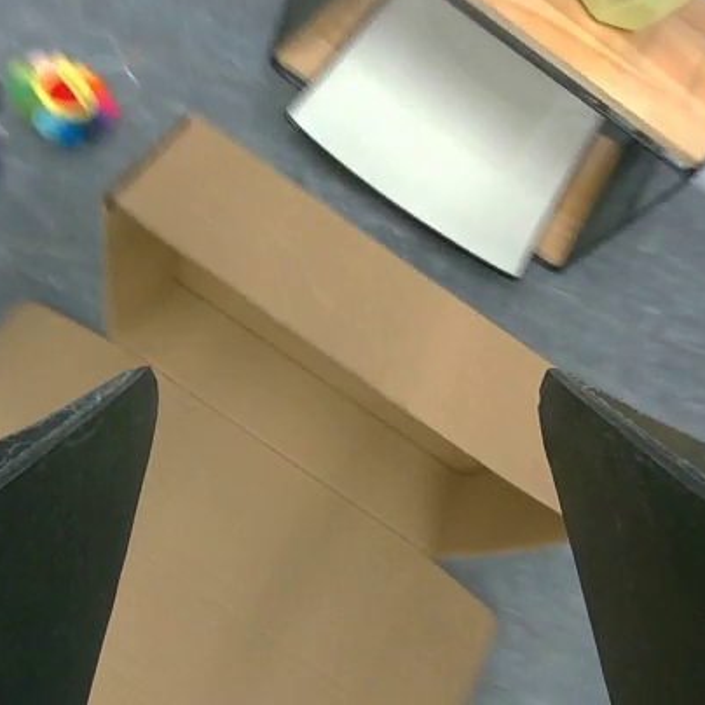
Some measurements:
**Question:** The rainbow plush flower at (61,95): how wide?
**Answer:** 2.8 in

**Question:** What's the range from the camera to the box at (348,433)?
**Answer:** 18.4 in

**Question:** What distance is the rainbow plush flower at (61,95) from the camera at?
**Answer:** 18.6 in

